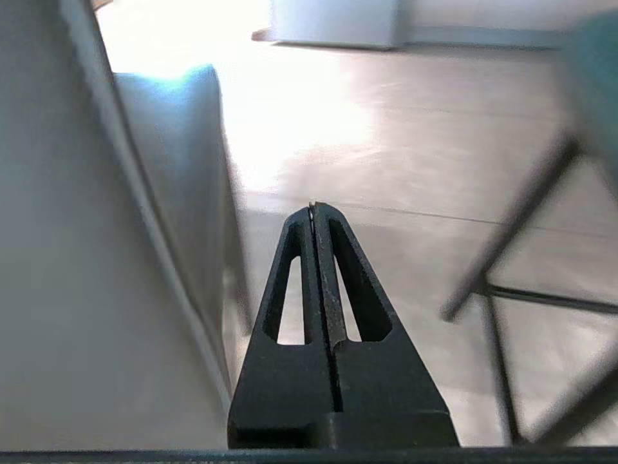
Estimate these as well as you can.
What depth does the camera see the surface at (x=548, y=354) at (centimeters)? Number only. 87.2
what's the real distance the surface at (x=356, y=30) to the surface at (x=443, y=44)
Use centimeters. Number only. 42.9
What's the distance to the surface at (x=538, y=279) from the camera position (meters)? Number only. 1.016
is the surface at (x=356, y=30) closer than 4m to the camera Yes
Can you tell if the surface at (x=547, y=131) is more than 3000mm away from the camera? No
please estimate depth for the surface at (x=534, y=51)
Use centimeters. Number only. 197.8
